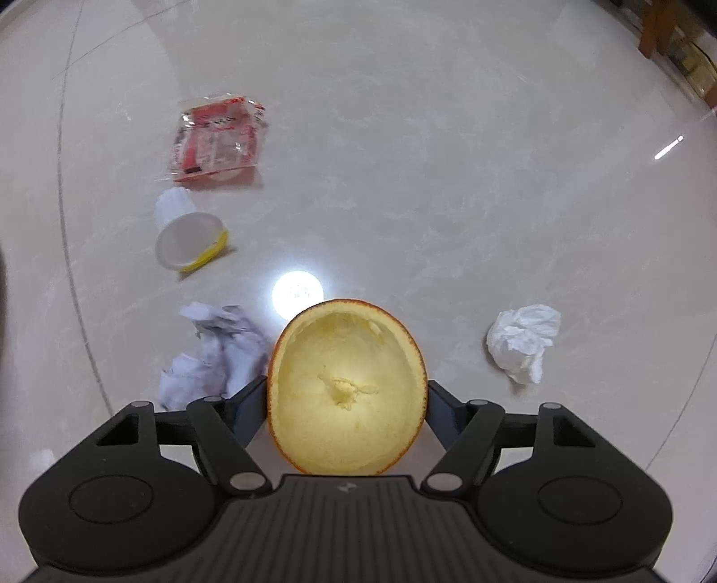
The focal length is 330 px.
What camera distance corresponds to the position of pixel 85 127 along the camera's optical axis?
234 millimetres

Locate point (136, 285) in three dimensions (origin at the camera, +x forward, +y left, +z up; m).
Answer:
(0.203, 0.147, 0.018)

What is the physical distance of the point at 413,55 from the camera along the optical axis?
0.877ft

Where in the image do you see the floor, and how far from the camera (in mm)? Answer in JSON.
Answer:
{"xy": [448, 180], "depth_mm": 229}

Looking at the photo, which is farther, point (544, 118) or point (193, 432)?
point (544, 118)

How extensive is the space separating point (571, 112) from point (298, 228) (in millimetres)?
334

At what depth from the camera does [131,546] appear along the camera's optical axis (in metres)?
0.035

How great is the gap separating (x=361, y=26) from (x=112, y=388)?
42.5 centimetres

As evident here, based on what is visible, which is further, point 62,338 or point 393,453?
point 62,338

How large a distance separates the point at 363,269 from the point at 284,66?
0.224 meters

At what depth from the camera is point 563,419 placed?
7.6 centimetres

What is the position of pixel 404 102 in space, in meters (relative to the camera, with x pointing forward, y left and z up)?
(0.247, -0.049, 0.179)

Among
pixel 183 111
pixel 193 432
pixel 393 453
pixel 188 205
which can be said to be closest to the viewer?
pixel 193 432

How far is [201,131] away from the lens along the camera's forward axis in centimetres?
22.4

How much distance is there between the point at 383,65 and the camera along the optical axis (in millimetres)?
260

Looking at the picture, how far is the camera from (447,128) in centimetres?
24.2

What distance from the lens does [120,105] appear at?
0.242 metres

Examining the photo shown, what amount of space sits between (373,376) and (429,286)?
100mm
